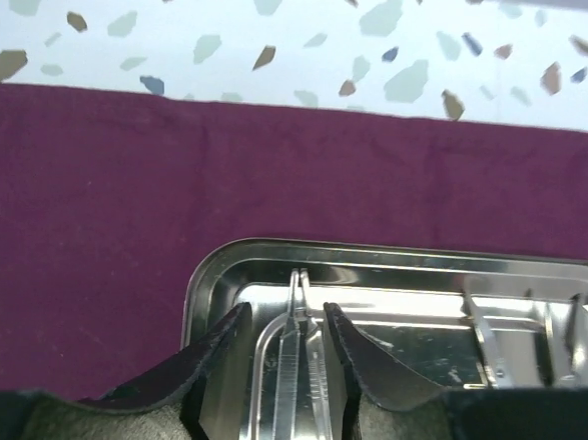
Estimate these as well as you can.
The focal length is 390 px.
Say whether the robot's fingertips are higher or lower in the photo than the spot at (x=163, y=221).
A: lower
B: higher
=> A: lower
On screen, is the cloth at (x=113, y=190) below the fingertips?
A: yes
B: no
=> B: no
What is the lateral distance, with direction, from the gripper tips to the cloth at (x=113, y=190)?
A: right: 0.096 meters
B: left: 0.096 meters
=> B: left: 0.096 meters
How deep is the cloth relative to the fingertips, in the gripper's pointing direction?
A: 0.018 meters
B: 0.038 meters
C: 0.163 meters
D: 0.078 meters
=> D: 0.078 meters
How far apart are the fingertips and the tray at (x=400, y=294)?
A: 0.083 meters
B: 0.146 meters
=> A: 0.083 meters
